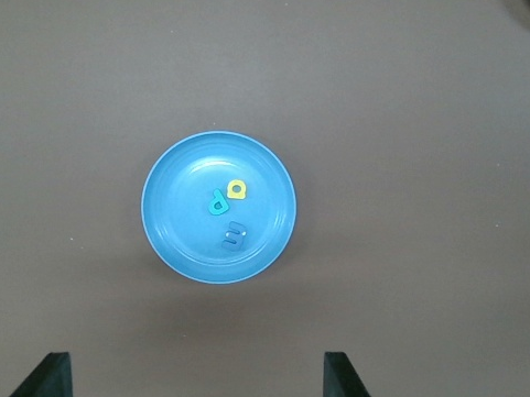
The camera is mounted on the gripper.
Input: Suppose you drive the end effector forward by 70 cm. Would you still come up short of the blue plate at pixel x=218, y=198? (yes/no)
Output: no
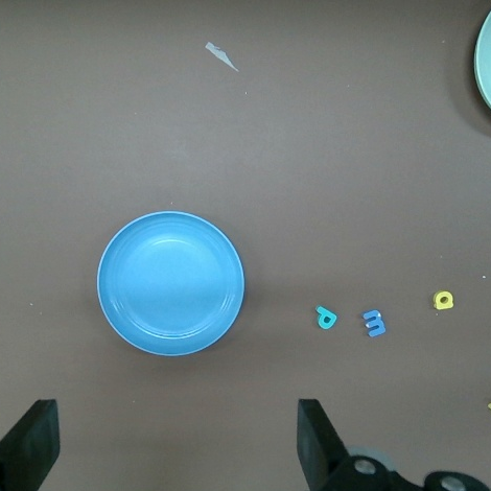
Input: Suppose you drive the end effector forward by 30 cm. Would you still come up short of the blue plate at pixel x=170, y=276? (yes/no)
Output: yes
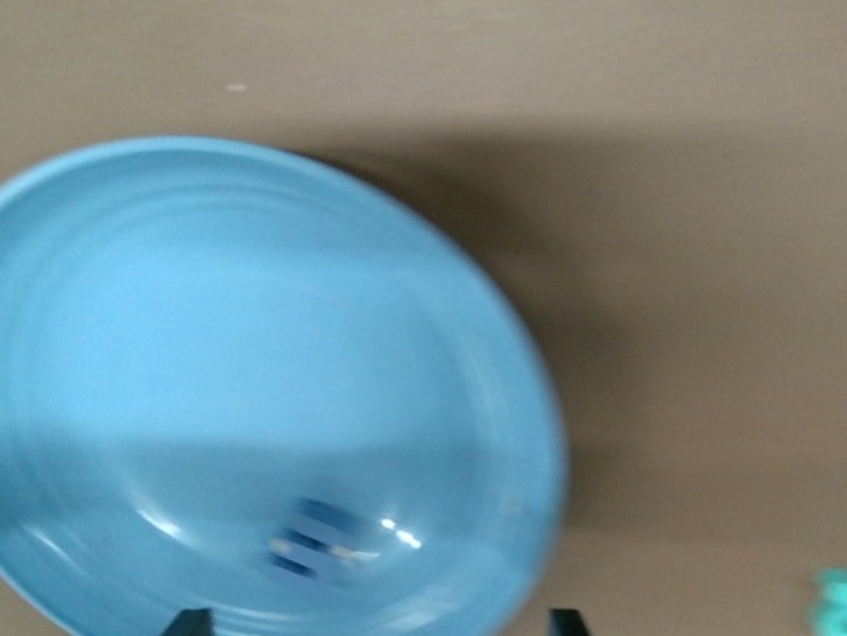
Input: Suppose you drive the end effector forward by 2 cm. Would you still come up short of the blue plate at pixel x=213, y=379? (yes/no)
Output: yes
